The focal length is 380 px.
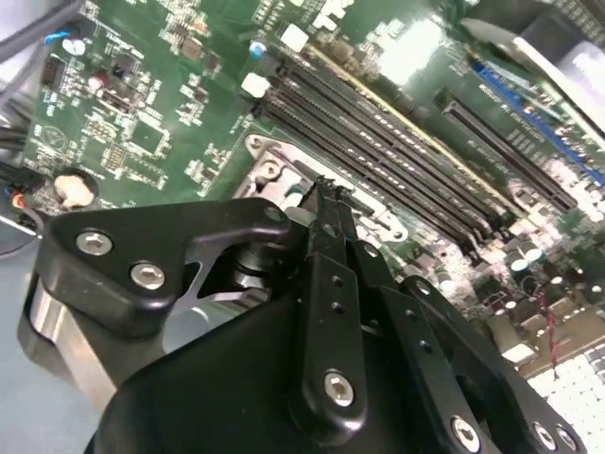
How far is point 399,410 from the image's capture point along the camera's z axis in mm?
72

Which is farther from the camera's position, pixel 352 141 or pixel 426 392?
pixel 352 141

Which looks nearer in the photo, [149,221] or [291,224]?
[149,221]

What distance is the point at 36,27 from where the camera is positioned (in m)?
0.13

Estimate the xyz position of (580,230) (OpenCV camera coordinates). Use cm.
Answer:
(15.4, 0.3, 20.4)

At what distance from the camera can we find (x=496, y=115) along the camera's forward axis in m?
0.17

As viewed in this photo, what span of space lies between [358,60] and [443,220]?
0.318ft

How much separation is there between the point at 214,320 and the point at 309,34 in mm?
175

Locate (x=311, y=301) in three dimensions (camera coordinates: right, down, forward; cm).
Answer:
(0.2, 1.6, 8.1)

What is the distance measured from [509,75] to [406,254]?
121 mm

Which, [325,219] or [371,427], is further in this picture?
[325,219]

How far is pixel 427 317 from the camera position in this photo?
0.353ft

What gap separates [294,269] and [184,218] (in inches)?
1.49

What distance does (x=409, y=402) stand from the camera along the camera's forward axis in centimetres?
7.1

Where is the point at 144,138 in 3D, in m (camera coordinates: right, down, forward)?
(-0.077, -0.043, 0.185)

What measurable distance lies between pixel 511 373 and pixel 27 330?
0.366ft

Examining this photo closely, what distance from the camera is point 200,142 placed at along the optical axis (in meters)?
0.18

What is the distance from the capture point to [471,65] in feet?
0.52

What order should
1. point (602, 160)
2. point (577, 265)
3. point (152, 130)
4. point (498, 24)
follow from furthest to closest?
point (577, 265) → point (152, 130) → point (602, 160) → point (498, 24)

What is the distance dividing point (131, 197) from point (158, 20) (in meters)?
0.09

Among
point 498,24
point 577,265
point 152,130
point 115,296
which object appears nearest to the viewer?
point 115,296

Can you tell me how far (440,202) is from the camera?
0.20m

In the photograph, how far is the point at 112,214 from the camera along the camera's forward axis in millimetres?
78
